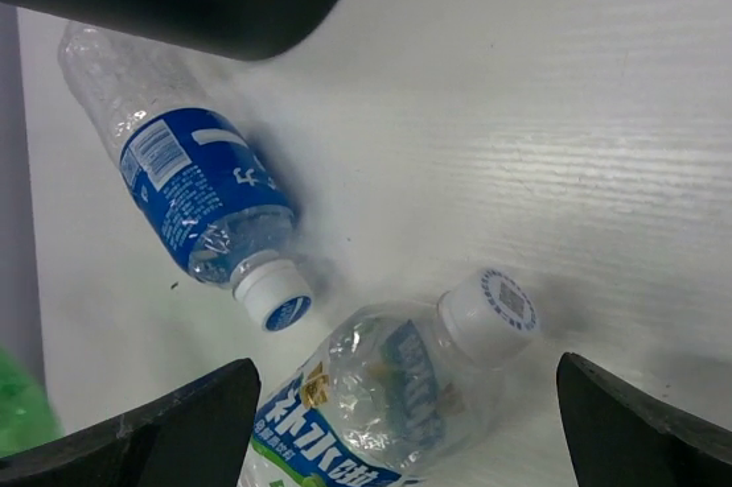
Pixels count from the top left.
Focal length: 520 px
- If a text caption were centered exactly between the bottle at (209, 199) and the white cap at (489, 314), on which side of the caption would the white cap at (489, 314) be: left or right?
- Right.
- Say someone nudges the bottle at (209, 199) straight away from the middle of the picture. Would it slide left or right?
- Left.
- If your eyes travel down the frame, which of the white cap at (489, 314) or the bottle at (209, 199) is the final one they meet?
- The white cap.
